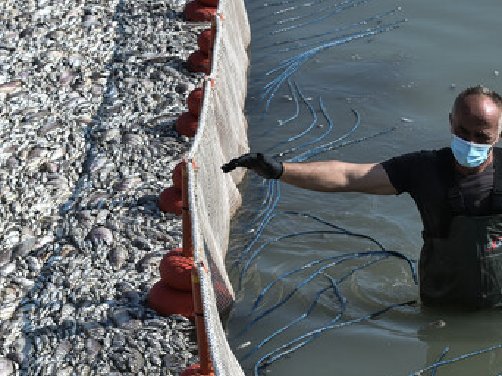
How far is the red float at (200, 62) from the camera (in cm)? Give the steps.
Opposite edges: (186, 62), (210, 62)
True size ≈ 24.2 cm
Size in the image = 210 − 186 = 24 px
Focal length ≈ 970 px
Distance from the camera = focal length × true size / size in the image = 970 × 24.2 / 24 = 978.1 cm
